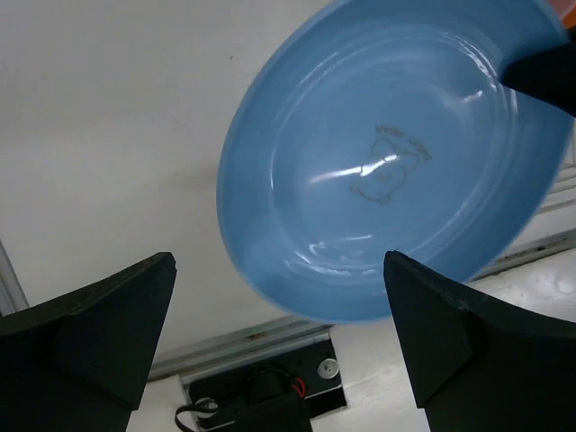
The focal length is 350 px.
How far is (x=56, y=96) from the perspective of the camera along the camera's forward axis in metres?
0.370

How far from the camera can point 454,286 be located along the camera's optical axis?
0.101 meters

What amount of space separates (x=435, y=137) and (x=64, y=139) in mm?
376

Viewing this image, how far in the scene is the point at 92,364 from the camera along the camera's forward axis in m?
0.090

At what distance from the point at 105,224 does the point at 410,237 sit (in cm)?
34.0

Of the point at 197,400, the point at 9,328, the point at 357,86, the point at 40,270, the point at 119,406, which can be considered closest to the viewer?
the point at 9,328

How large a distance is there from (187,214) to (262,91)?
0.958 feet

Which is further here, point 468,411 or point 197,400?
point 197,400

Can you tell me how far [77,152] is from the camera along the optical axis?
0.384m

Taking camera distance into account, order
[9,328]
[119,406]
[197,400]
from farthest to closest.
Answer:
[197,400], [119,406], [9,328]

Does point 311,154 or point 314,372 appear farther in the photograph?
point 314,372

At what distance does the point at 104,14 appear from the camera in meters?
0.363

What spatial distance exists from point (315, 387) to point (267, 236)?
372mm

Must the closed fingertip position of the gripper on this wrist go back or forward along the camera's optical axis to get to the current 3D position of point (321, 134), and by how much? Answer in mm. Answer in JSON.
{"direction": "forward", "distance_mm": 32}

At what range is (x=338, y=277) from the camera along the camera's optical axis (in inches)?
8.65

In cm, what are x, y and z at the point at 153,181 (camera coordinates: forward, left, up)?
(40.2, 15.7, 4.6)

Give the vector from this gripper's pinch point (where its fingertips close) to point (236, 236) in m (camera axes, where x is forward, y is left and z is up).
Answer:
(0.025, 0.021, 0.009)

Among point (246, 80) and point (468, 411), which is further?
point (246, 80)

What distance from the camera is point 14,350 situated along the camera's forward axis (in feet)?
0.214

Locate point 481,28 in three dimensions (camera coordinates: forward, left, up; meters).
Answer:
(0.166, -0.091, 0.092)

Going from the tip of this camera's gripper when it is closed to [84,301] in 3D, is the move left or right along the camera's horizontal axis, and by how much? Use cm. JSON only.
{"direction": "left", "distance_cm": 4.9}

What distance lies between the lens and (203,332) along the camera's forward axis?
447mm

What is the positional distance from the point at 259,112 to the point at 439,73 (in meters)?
0.100

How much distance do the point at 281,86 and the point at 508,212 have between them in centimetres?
16.7

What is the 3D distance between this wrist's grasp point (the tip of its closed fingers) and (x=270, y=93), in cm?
7.2

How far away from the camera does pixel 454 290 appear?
9.7cm

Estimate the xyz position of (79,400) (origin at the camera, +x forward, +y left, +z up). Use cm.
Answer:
(8.5, 5.1, -4.4)
